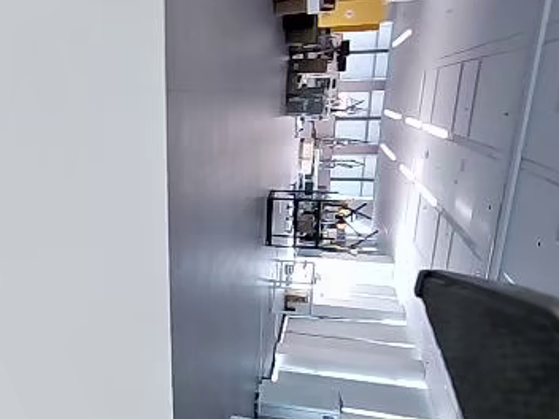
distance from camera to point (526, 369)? Around 7.4 centimetres.
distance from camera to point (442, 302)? Around 9.7 centimetres.
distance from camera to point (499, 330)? Around 8.0 centimetres.
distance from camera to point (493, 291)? Around 8.4 centimetres.
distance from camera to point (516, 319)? Around 7.6 centimetres.
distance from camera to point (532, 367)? Around 7.3 centimetres.
